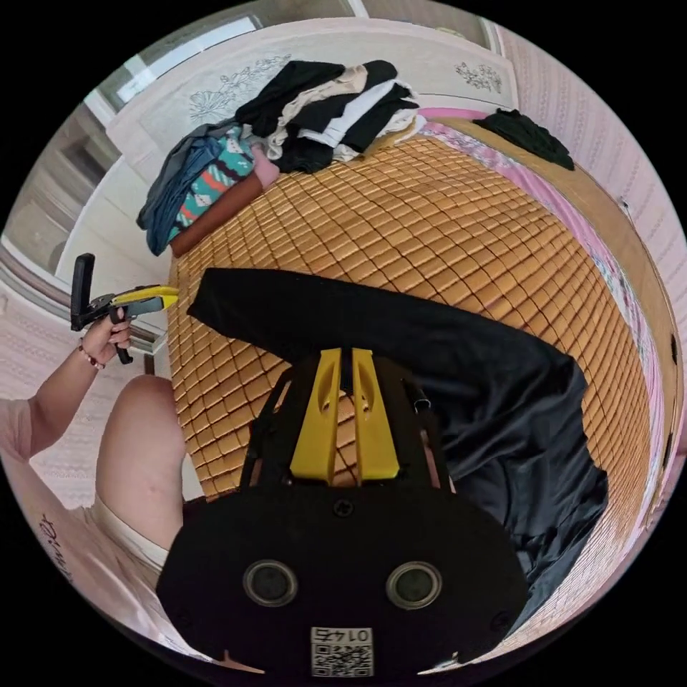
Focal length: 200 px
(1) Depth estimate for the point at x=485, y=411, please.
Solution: 6.6 inches
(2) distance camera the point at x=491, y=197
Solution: 9.4 inches
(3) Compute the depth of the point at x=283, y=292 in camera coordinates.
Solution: 10.0 inches
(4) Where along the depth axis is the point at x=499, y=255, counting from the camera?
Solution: 8.2 inches
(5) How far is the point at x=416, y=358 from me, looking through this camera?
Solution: 7.8 inches
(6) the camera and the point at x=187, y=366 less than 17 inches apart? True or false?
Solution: true
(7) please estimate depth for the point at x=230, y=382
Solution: 9.2 inches
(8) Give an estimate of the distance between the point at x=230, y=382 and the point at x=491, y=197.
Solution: 20.5 inches
